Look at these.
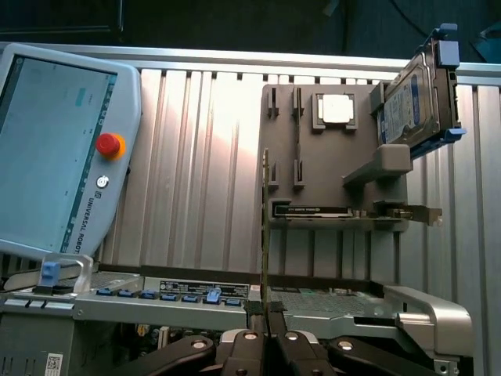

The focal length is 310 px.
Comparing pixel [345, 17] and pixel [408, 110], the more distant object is pixel [345, 17].
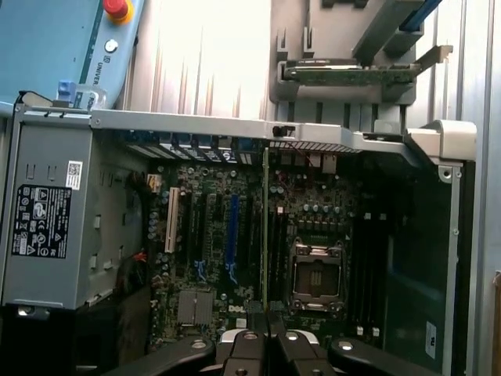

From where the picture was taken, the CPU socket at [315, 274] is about 40.8 centimetres away.
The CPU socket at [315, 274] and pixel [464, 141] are 23.1 centimetres apart.
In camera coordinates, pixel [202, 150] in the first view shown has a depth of 45.9 centimetres.
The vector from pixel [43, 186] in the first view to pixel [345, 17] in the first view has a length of 149.2 centimetres.
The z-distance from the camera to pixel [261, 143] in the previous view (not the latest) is 45.4 centimetres.
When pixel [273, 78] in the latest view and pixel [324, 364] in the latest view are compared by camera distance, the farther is pixel [273, 78] in the latest view.
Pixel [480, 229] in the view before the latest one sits 43.6 centimetres from the camera.
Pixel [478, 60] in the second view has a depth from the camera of 44.4 centimetres.
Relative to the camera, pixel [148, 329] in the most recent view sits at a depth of 41.0 centimetres.
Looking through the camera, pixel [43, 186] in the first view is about 42.7 centimetres away.
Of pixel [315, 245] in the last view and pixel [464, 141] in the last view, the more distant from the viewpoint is pixel [315, 245] in the last view.
